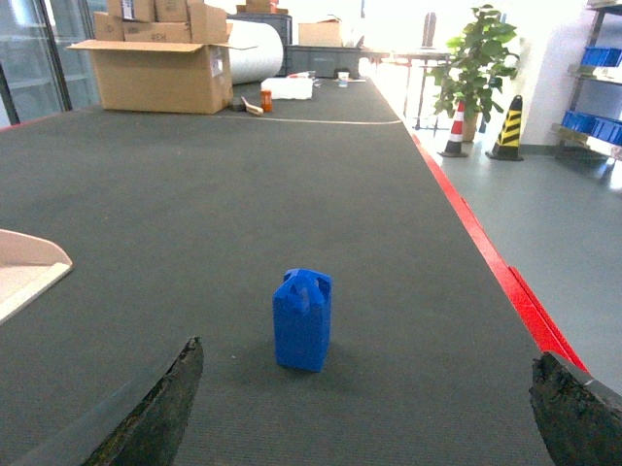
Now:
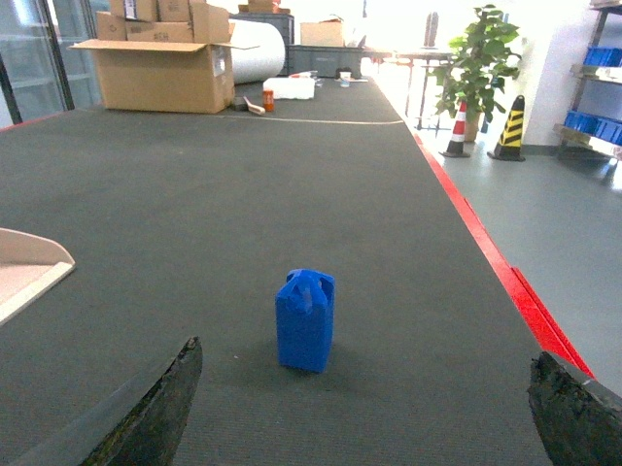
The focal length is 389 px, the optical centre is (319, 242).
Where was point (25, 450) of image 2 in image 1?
[22, 451]
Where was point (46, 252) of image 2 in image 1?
[43, 253]
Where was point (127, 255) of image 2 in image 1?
[125, 256]
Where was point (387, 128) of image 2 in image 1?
[385, 128]
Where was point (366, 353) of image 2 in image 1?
[364, 353]
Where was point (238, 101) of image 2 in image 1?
[236, 101]
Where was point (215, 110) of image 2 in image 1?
[213, 110]
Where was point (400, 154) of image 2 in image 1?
[398, 154]
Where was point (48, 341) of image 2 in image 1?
[45, 341]
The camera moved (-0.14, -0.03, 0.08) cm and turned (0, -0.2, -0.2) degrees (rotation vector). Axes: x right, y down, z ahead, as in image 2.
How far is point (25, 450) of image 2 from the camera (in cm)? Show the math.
Same point in image 1: (22, 451)
Lens distortion: small
Corrected for the turn = (22, 451) rotated by (0, 0.2, 0.2) degrees = (23, 449)
Shift in x = 23 - 25 = -2 px, too small to triangulate
Depth ≈ 29.0 cm
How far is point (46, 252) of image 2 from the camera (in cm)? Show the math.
Same point in image 1: (43, 253)
Lens distortion: small
Corrected for the turn = (43, 253) rotated by (0, 0.2, 0.2) degrees = (45, 252)
Shift in x = 45 - 46 = -1 px, too small to triangulate
Depth ≈ 50.0 cm
